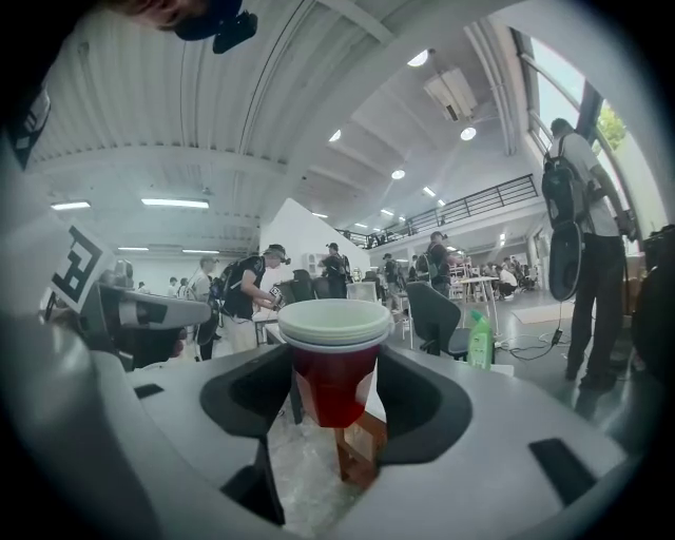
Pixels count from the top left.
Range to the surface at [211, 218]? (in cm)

about 297.5 centimeters

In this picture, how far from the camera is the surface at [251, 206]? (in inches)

about 113.5 inches

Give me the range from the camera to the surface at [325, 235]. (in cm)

about 489.1 centimeters

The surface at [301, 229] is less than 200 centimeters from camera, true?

no

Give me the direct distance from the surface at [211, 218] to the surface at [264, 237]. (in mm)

about 1400 millimeters

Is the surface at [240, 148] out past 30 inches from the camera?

yes

